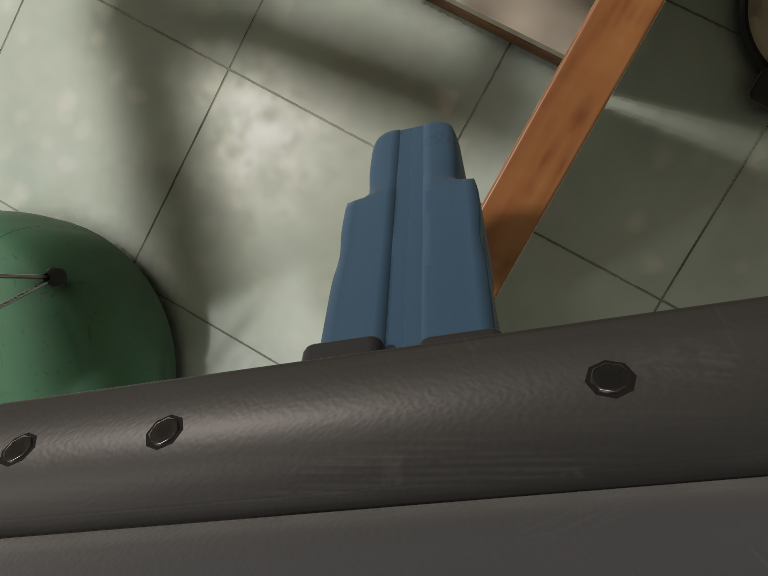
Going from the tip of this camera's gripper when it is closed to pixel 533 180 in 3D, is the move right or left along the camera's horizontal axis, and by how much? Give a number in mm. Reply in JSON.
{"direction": "right", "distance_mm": 36}

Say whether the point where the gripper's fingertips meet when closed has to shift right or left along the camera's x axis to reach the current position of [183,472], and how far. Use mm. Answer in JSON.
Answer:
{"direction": "left", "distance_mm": 31}

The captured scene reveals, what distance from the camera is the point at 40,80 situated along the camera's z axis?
1.035 m

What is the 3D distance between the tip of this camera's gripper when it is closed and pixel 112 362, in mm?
818

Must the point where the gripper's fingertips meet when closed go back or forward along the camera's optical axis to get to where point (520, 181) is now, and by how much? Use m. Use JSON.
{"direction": "forward", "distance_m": 0.027}

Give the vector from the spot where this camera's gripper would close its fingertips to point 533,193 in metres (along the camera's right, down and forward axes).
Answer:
(0.036, 0.004, 0.026)

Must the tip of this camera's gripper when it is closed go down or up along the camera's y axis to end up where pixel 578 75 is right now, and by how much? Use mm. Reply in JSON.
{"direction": "up", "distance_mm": 30}

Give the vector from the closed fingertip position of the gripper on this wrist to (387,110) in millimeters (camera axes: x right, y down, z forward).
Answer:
(-4, -258, 803)

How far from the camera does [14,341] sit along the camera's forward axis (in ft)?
2.703

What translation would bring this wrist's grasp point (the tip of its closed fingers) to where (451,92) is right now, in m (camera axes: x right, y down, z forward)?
(0.099, -0.282, 0.788)

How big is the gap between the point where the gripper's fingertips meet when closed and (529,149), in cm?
4.4

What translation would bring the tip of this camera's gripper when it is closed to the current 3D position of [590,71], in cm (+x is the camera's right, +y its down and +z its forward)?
(5.1, -3.1, 2.3)

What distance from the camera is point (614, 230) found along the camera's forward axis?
91.2 cm

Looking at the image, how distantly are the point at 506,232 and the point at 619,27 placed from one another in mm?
67

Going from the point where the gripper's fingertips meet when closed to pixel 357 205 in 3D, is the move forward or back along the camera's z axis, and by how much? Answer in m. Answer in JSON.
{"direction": "back", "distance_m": 0.029}

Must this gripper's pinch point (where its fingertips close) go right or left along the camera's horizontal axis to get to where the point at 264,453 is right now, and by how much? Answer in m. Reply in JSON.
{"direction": "left", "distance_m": 0.022}

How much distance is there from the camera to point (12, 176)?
3.450 ft

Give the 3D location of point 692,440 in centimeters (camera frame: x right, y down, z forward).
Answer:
(2.7, 1.3, 5.1)
